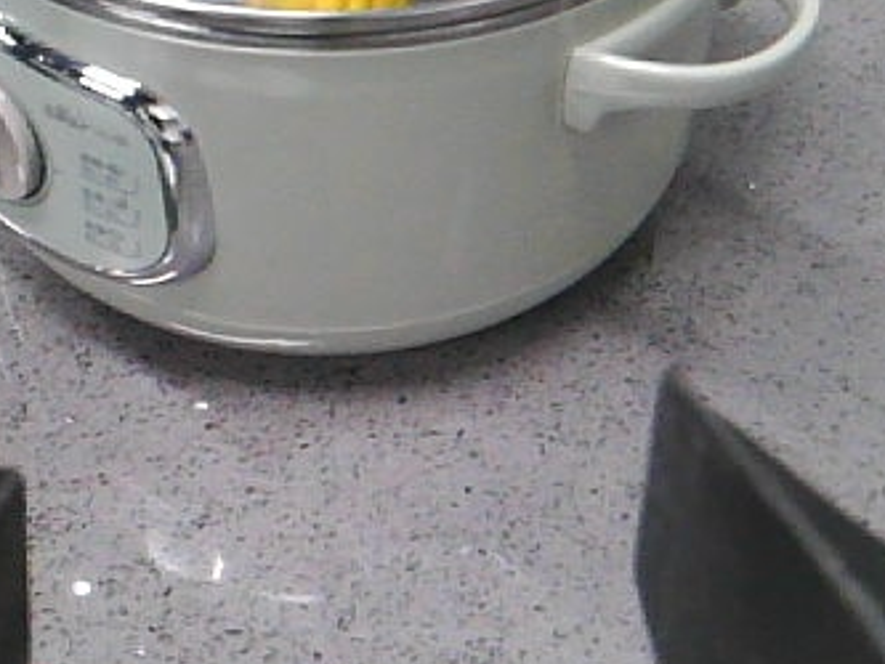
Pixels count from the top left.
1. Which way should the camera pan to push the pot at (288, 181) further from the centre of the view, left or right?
Right
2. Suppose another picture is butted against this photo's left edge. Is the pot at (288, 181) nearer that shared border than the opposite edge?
Yes
